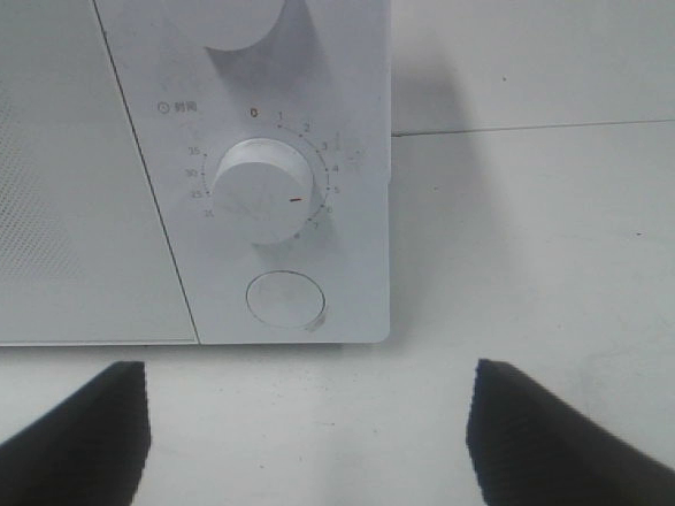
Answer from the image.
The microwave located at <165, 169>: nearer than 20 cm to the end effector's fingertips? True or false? true
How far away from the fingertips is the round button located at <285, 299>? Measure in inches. around 5.4 in
